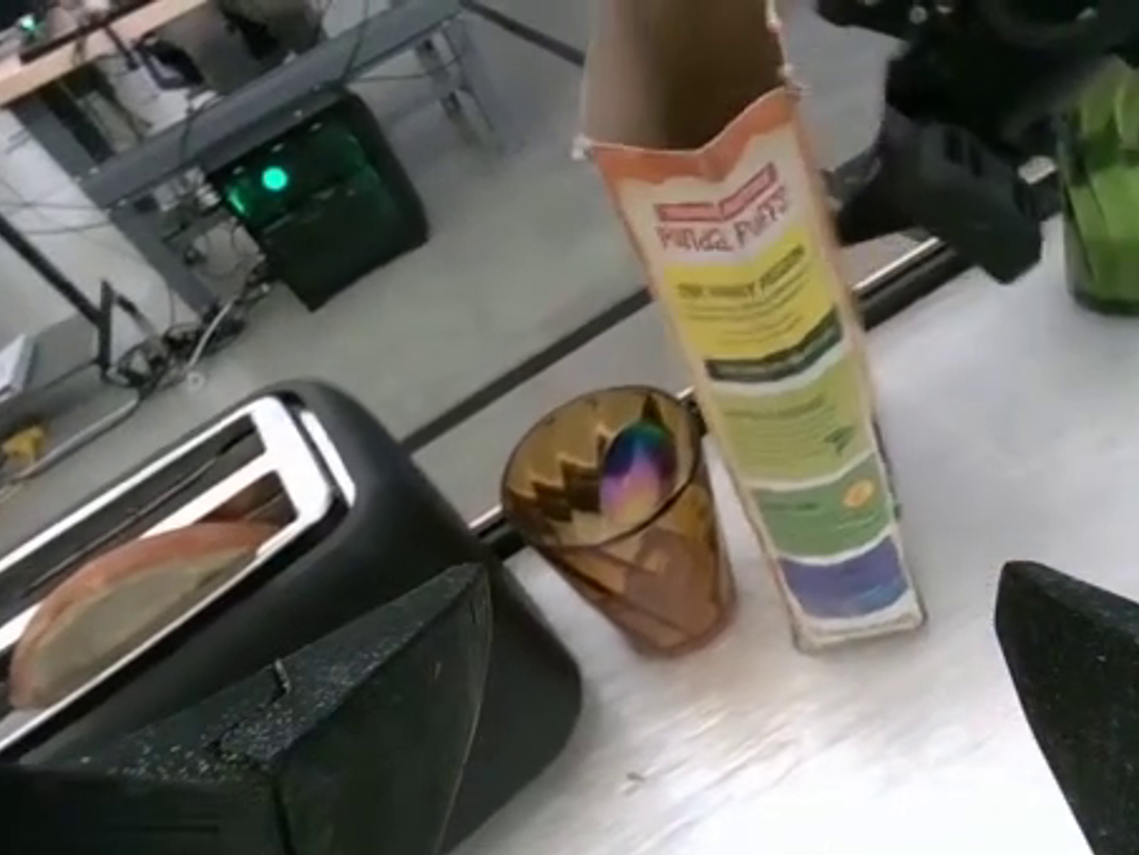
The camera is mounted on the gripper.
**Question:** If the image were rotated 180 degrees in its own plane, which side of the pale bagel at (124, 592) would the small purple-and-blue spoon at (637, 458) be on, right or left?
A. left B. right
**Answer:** A.

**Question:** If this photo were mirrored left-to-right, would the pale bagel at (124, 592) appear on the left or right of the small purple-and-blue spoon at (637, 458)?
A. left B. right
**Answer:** B.

